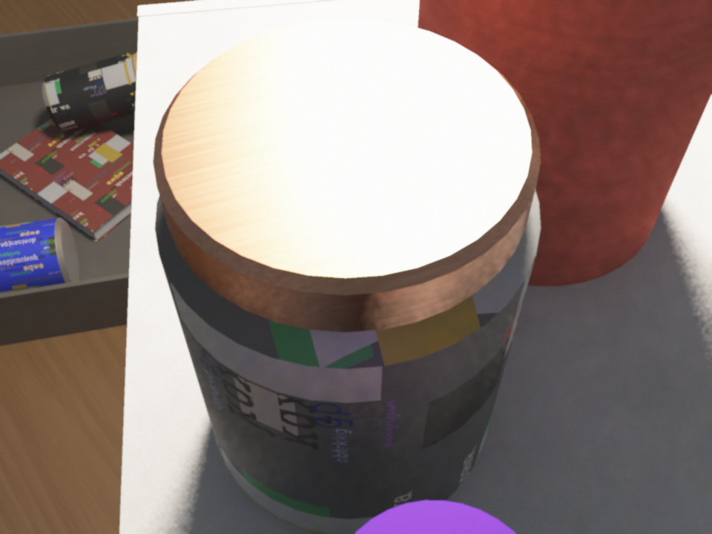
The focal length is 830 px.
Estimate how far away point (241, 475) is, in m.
0.209
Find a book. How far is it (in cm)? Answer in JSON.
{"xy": [75, 175], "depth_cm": 92.7}
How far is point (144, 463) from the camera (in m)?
0.230
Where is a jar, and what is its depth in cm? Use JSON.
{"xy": [92, 93], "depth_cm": 91.5}
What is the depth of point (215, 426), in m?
0.203
